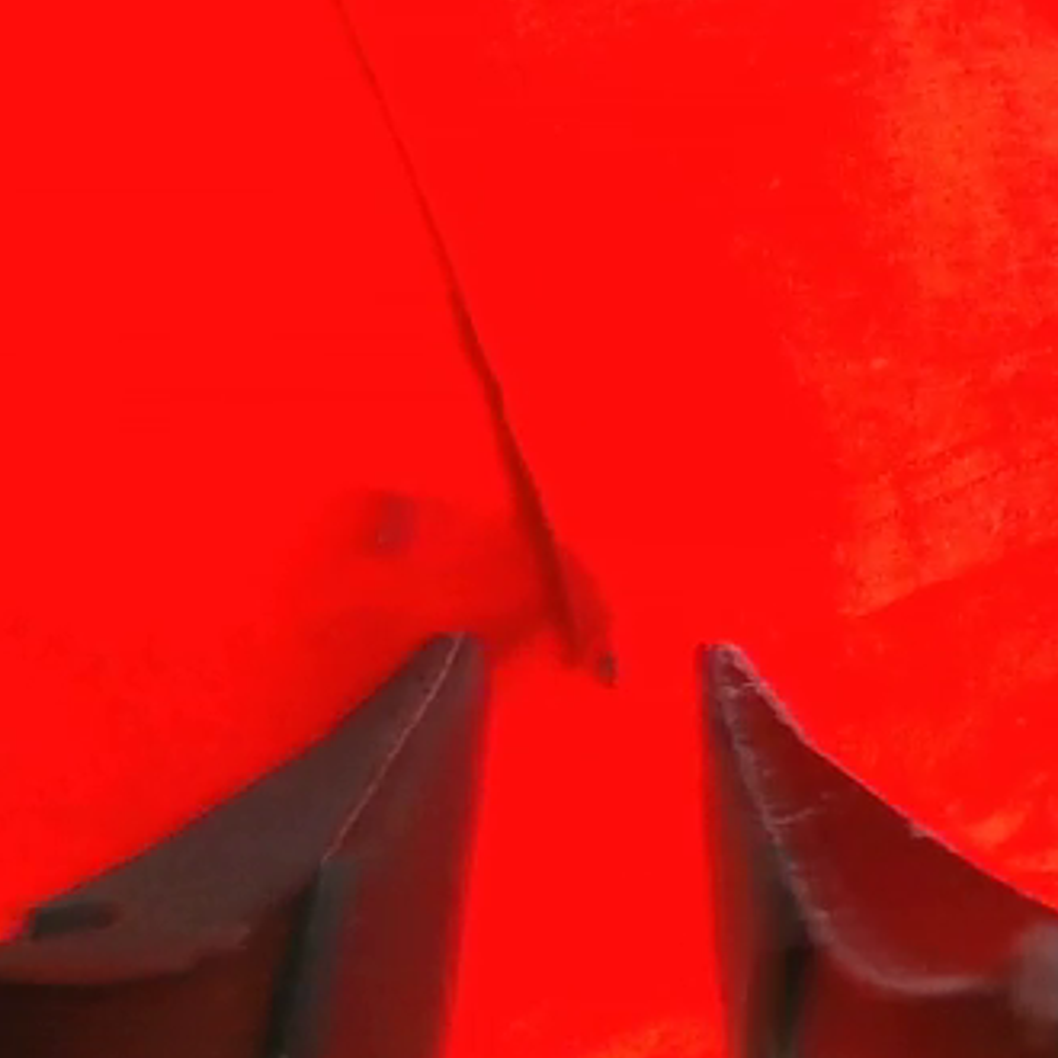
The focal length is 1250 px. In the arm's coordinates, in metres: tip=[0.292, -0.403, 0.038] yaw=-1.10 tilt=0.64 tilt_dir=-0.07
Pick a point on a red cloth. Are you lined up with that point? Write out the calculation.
Red cloth: pixel (1027, 165)
Where the gripper would land if lowered straight down: (528, 590)
Gap right in the image ≈ 0.075 m
Gap up in the image ≈ 0.054 m
Image right, in the arm's axes = (cos(yaw), sin(yaw)) = (cos(-1.10), sin(-1.10)) = (0.454, -0.891)
Image up, in the arm's axes = (-sin(yaw), cos(yaw)) = (0.891, 0.454)
Move = gap right × image right + gap up × image up = 0.075 × (0.454, -0.891) + 0.054 × (0.891, 0.454) = (0.082, -0.042) m
New position = tip + move = (0.292, -0.403) + (0.082, -0.042) = (0.374, -0.445) m
Length of the move = √(0.082² + (-0.042)²) = 0.092 m
Lined up (within 0.02 m)? 0.092 ≥ 0.02, so no
